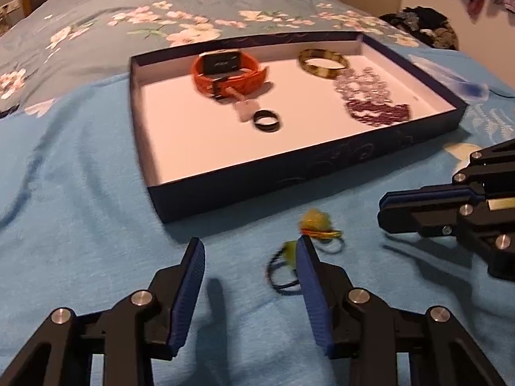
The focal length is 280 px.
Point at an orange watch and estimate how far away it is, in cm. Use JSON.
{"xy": [212, 68], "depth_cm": 27.2}
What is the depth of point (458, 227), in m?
0.099
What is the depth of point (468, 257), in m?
0.138
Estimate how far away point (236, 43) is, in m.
0.285
